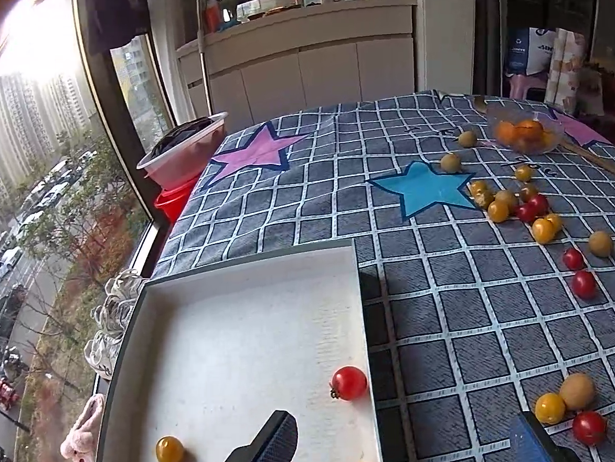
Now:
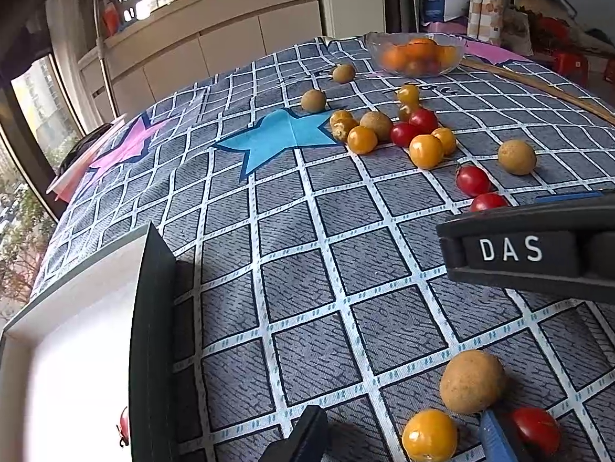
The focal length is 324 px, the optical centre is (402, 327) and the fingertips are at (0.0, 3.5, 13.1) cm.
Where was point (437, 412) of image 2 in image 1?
[556, 394]
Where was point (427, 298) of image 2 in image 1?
[545, 332]
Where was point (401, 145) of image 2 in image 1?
[523, 220]
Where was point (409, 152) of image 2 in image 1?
[530, 228]
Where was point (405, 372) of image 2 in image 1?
[534, 373]
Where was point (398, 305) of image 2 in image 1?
[529, 334]
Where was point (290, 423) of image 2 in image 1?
[465, 394]
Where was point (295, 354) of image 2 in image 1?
[468, 353]
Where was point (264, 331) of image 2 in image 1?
[446, 336]
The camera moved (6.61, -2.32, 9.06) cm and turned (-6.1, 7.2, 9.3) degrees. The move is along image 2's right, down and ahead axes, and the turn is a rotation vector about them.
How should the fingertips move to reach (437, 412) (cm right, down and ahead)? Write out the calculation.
Same point in image 1: (556, 394)
Lens distortion: large, but it has little effect on this depth
With the camera's turn undone = (556, 394) rotated by (6.1, -7.2, -9.3) degrees = (513, 335)
Disparity in y = 335 - 412 = -77 px
Pixels from centre = 335 - 327 = 8 px
Depth = (focal length * move down - pixels from centre * move ahead) / disparity = (324 * (-2.32) - 8 * 9.06) / (-77) = (-751.68 - 72.48) / (-77) = -824.16 / (-77) = 10.7 cm
Right of the camera = (x - centre x) * depth / focal length = (437 - 402) * 10.7 / 324 = 1.2 cm
Down from the camera = (y - centre y) * depth / focal length = (412 - 327) * 10.7 / 324 = 2.8 cm
From the fingertips = (right, down, depth) - fingertips = (1.2, 2.8, 10.7) - (0.0, 3.5, 13.1) = (1.2, -0.7, -2.4) cm
Between the fingers? maybe
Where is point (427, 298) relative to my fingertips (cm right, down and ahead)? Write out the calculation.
Same point in image 1: (545, 332)
Lens distortion: too large to triangulate
Estimated depth ≈ 15.3 cm
Right of the camera = (x - centre x) * depth / focal length = (427 - 402) * 15.3 / 324 = 1.2 cm
Down from the camera = (y - centre y) * depth / focal length = (298 - 327) * 15.3 / 324 = -1.4 cm
From the fingertips = (right, down, depth) - fingertips = (1.2, -1.4, 15.3) - (0.0, 3.5, 13.1) = (1.2, -4.9, 2.2) cm
Between the fingers? no
